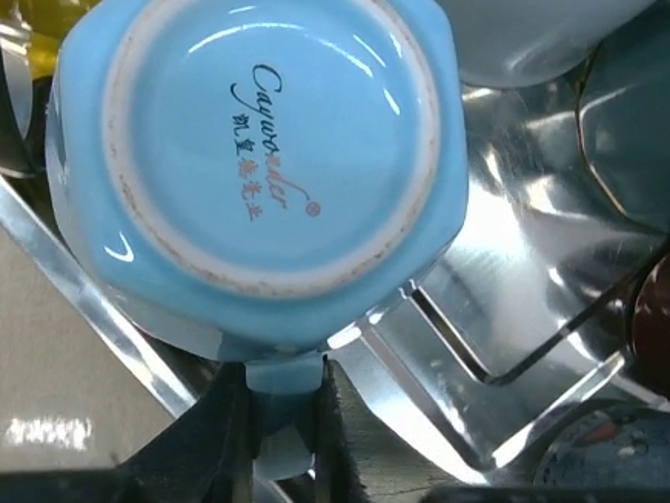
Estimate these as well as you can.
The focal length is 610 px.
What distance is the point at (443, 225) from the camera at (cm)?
9.2 centimetres

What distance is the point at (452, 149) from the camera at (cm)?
9.2 centimetres

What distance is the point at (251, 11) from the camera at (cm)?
8.3 centimetres

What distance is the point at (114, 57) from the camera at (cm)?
7.9 centimetres

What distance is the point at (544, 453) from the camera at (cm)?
21.7 centimetres

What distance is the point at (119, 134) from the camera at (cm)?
7.9 centimetres

